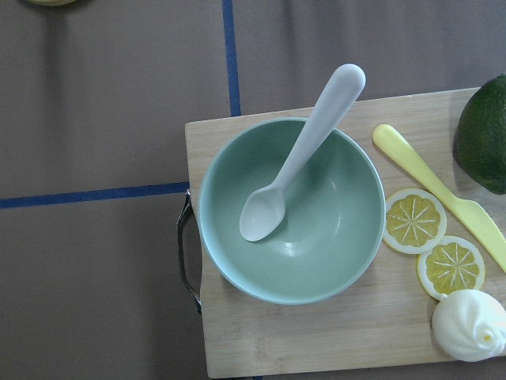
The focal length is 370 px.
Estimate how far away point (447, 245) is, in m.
0.322
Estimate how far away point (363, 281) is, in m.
0.328
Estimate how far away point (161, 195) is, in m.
0.359
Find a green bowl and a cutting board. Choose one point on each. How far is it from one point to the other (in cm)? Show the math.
Green bowl: pixel (326, 241), depth ≈ 29.9 cm
Cutting board: pixel (373, 324), depth ≈ 32.6 cm
Difference in the image plane ≈ 9.1 cm
Depth difference = 32.6 − 29.9 = 2.7 cm
Distance = √(difference in the image plane² + depth difference²) = √(9.1² + 2.7²) = 9.5 cm
